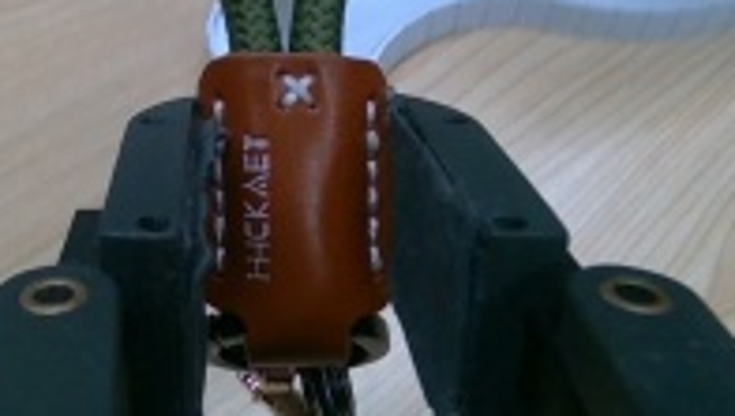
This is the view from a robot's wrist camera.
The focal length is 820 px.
Q1. Please report the distance between the lens and the key strap at pixel <290, 208>.
A1. 9.9 centimeters

Q2. Does the spot at <421, 80> appear closer to the camera than the spot at <226, 249> in this picture?
A2. no

Q3. Is it the case that the spot at <388, 294> lies farther from the camera than the spot at <676, 31>?
A3. no

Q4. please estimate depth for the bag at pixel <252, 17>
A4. not in the image

